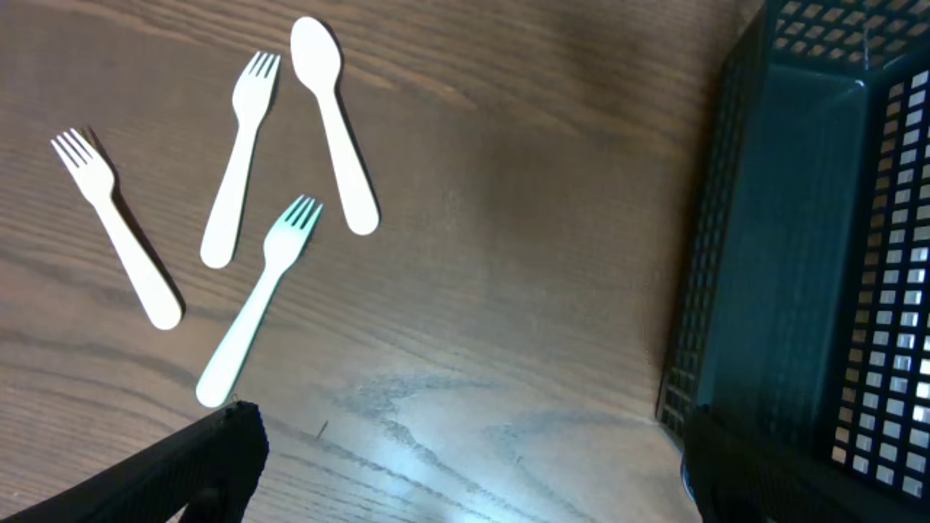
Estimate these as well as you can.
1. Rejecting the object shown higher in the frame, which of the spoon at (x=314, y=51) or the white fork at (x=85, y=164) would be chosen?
The white fork.
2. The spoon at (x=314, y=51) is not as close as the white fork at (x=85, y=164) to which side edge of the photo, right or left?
Left.
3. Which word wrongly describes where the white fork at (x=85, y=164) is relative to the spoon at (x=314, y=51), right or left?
Right.
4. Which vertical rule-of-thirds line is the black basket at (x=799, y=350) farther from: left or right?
Left.
